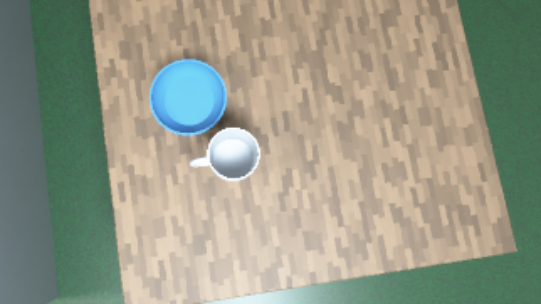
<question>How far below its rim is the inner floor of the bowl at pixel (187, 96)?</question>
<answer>~38 millimetres.</answer>
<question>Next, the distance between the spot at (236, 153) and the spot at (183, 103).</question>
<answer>~138 millimetres.</answer>
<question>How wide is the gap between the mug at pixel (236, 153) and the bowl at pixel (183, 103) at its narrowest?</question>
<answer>~25 millimetres.</answer>
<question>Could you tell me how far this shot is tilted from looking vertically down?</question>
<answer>~7°.</answer>
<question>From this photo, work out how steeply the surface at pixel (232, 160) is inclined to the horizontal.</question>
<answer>~0°.</answer>
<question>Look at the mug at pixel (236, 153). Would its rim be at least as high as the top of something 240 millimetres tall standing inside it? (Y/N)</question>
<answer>N.</answer>
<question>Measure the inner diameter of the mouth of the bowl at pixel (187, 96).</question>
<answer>~135 millimetres.</answer>
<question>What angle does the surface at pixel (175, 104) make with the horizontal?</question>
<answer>~1°.</answer>
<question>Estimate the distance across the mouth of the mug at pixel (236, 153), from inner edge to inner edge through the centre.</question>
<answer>~84 millimetres.</answer>
